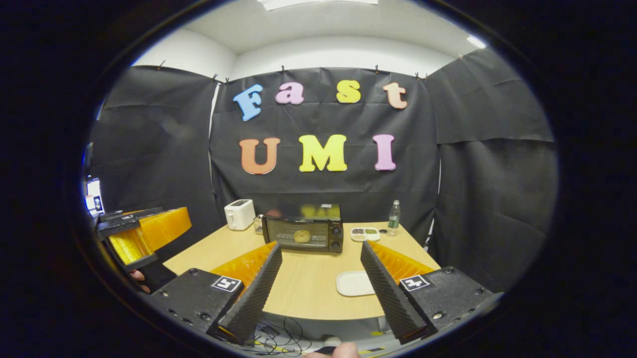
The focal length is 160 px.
Prompt: The spot at 243,96 is how far from the spot at 448,167? (in cm) A rough figure will do.
Response: 171

Prompt: So how far away from us is the spot at 243,96 in this picture? (in cm) A rough figure will do.
Response: 99

Prompt: How far is the spot at 369,206 from me, looking through this camera? (in cm) A rough figure will do.
Response: 112

Prompt: How far away from the viewer does the spot at 311,110 sit? (in cm) A rough figure will do.
Response: 109

Prompt: Depth to the spot at 380,216, please. (in cm) A rough figure will do.
Response: 112

